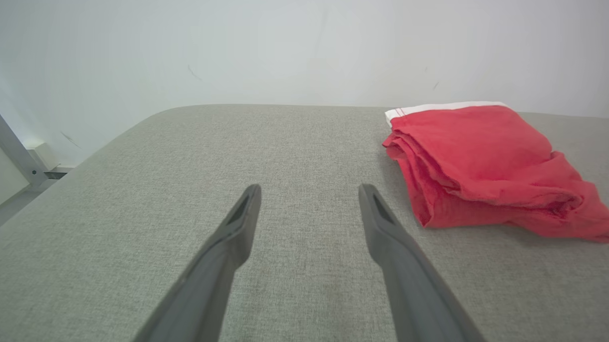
Question: Find the depth of the spot at [378, 285]. (Unit: centimetres) Return JSON.
Answer: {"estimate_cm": 16.3}

Question: Find the depth of the garment at [487, 164]. (Unit: centimetres) Return JSON.
Answer: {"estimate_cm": 18.9}

Question: Find the depth of the spot at [223, 71]. (Unit: centimetres) Return JSON.
Answer: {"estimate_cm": 60.1}

